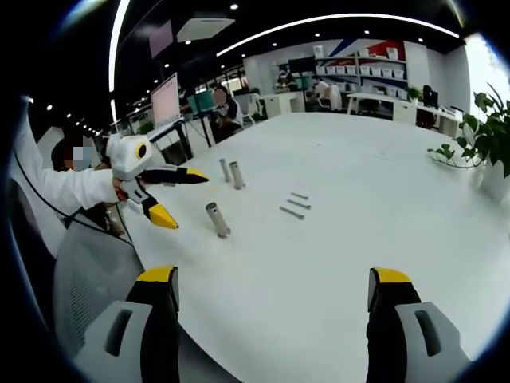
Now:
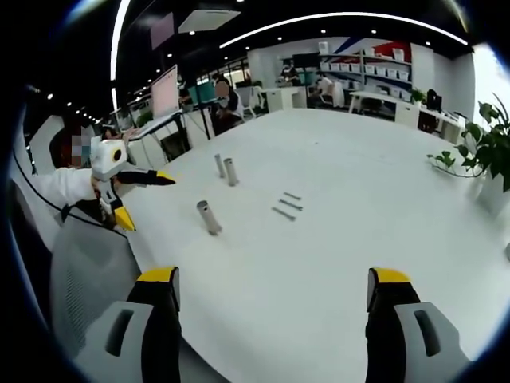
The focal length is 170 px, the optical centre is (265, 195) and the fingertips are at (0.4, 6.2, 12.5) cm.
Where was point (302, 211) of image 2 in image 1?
[310, 210]
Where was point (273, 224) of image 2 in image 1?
[281, 225]
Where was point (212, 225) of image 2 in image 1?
[221, 227]
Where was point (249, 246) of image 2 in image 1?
[259, 246]
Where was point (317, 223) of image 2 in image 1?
[325, 220]
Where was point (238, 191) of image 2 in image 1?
[244, 195]
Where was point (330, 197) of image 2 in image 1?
[335, 195]
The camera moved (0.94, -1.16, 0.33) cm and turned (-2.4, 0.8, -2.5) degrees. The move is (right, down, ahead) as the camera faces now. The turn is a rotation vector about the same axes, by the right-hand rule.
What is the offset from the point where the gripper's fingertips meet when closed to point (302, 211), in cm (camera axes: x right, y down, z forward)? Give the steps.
In image 1: (310, 210)
Lens distortion: small
Without the rotation = (310, 210) rotated by (2.4, -0.8, 2.5) degrees = (307, 205)
Shift in y = 205 - 211 = -6 px, too small to triangulate
Estimated depth ~ 29.7 cm
Right of the camera ~ 6.7 cm
Down from the camera ~ 2.9 cm
From the fingertips = (right, down, depth) - fingertips = (6.7, 2.9, 29.7) - (0.4, 6.2, 12.5) = (6.3, -3.3, 17.2) cm
Between the fingers? no
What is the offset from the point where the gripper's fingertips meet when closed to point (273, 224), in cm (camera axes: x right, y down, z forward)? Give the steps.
In image 1: (281, 225)
Lens distortion: small
Without the rotation = (281, 225) rotated by (2.4, -0.8, 2.5) degrees = (277, 218)
Shift in y = 218 - 224 = -6 px, too small to triangulate
Estimated depth ~ 28.4 cm
Right of the camera = (x - centre x) * depth / focal length = (273 - 265) * 28.4 / 170 = 1.3 cm
Down from the camera = (y - centre y) * depth / focal length = (224 - 195) * 28.4 / 170 = 4.8 cm
From the fingertips = (right, down, depth) - fingertips = (1.3, 4.8, 28.4) - (0.4, 6.2, 12.5) = (0.9, -1.4, 15.9) cm
Between the fingers? no
